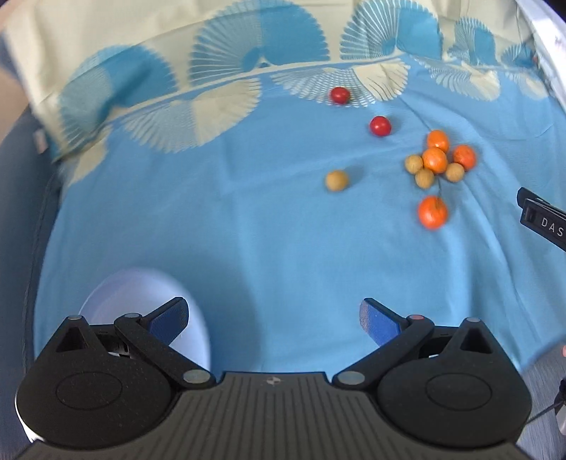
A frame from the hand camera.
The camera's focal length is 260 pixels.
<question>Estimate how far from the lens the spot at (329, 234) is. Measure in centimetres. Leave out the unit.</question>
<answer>29.2</answer>
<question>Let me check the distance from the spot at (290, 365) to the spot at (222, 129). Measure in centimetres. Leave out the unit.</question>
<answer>35.1</answer>
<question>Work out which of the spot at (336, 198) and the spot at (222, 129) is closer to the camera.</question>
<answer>spot at (336, 198)</answer>
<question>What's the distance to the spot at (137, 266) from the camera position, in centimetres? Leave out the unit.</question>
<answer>30.6</answer>
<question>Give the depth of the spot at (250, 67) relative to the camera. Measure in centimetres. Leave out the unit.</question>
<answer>43.3</answer>
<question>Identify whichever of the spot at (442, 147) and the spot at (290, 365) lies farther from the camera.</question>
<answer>spot at (442, 147)</answer>
